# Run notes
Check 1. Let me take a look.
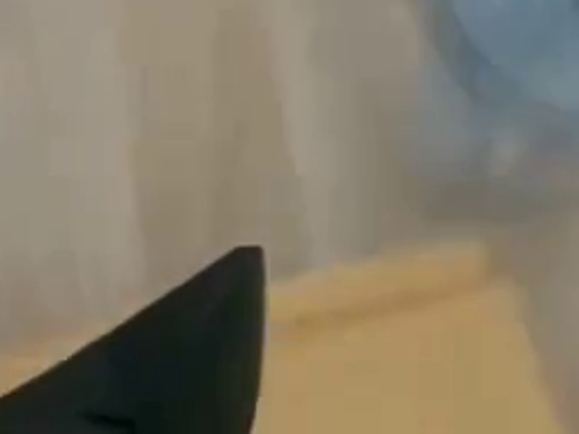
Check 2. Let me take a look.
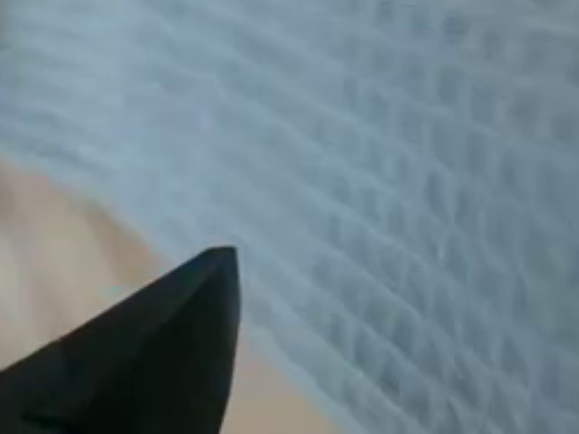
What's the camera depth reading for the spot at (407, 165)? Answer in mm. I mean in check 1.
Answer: 232
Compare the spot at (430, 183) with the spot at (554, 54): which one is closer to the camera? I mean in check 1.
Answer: spot at (554, 54)
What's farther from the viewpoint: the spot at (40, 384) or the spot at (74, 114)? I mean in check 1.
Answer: spot at (74, 114)
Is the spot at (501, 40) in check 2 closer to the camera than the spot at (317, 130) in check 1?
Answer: yes
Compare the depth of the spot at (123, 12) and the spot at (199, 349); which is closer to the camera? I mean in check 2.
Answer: spot at (199, 349)
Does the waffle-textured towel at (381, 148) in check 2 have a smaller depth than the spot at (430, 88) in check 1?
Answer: yes
